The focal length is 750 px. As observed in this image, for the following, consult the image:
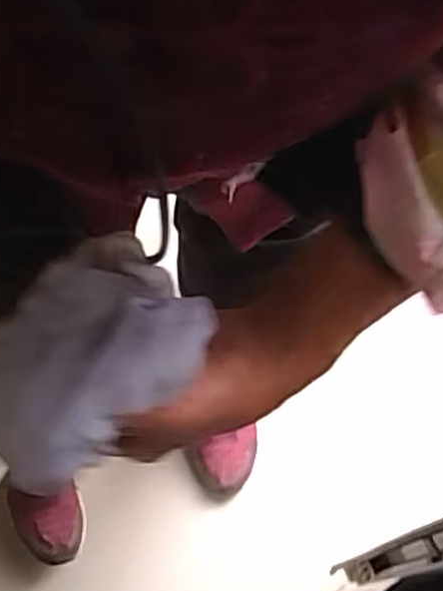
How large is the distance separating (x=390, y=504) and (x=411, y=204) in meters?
0.871

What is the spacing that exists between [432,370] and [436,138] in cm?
94.4

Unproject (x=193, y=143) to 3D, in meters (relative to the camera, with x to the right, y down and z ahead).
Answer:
(-0.010, -0.052, 0.252)

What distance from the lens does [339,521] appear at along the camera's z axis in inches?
41.93

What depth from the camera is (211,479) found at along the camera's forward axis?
1.067 metres

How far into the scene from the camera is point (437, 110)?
0.295m

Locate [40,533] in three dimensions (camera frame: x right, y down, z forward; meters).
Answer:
(-0.235, 0.308, 0.985)

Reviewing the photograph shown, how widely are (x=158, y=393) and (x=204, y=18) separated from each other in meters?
0.169

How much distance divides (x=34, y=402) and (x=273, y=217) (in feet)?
0.705

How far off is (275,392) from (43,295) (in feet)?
0.392

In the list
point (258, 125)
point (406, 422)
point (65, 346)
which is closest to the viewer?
point (258, 125)

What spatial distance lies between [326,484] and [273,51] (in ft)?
3.162

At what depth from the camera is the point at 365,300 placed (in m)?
0.344

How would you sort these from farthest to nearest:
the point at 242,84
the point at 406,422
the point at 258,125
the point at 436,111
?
the point at 406,422 → the point at 436,111 → the point at 258,125 → the point at 242,84

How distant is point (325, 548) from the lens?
104.8 centimetres

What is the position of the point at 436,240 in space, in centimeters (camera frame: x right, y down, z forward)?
(8.5, -2.2, 29.8)

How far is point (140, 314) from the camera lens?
1.111ft

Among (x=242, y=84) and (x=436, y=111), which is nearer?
(x=242, y=84)

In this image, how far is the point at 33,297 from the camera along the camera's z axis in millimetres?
359

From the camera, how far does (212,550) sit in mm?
1061

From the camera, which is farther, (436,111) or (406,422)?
(406,422)

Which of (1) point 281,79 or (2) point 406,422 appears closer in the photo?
(1) point 281,79

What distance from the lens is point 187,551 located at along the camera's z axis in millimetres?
1058
